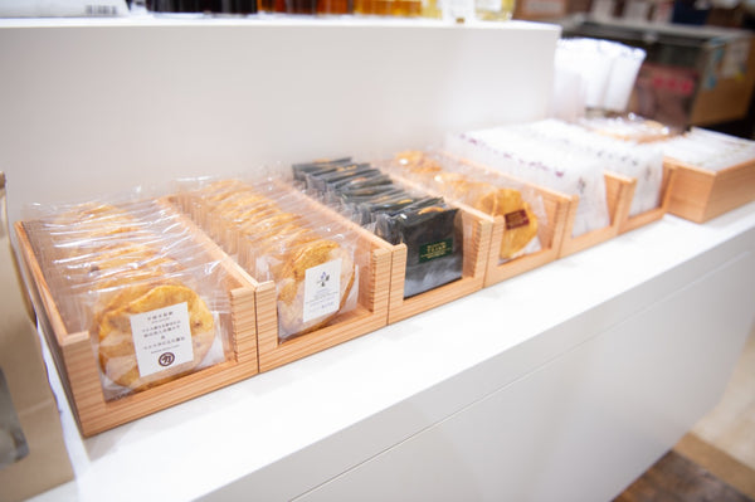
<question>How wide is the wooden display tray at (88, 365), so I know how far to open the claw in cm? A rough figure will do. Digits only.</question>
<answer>17</answer>
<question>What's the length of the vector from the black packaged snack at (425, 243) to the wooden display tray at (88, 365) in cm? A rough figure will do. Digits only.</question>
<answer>35</answer>
